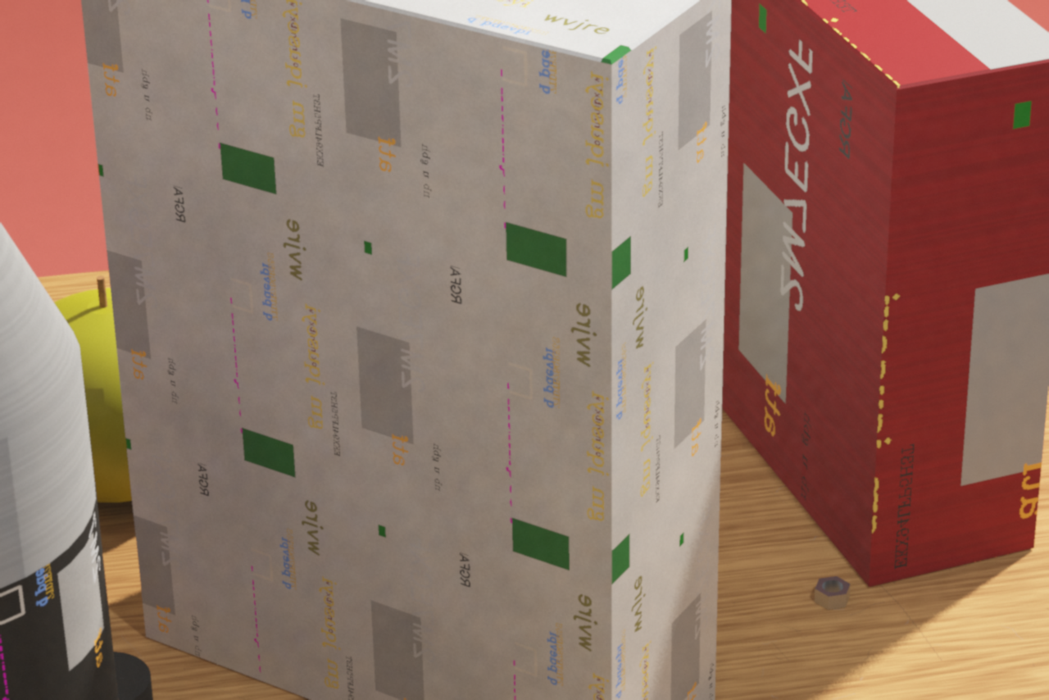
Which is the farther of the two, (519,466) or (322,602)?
(322,602)

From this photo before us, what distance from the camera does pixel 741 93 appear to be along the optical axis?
2.907 feet

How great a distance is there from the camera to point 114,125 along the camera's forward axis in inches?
29.89

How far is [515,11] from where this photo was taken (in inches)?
27.06

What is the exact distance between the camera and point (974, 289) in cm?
82.4

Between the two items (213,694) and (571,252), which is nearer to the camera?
(571,252)

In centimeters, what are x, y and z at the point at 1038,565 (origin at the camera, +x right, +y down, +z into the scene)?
(15.7, 6.6, 87.5)

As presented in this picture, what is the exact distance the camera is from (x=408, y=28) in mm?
690

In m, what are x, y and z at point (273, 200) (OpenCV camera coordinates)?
(-0.065, -0.039, 0.740)

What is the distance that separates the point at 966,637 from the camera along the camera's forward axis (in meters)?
0.844

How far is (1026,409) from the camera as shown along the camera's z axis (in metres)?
0.853

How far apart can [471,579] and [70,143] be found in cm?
202.9

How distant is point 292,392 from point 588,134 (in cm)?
13.6

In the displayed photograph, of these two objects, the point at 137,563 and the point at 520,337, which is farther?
the point at 137,563

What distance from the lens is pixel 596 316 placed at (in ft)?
2.295

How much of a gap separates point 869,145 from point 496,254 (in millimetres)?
146

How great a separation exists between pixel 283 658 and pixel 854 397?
18.4 cm
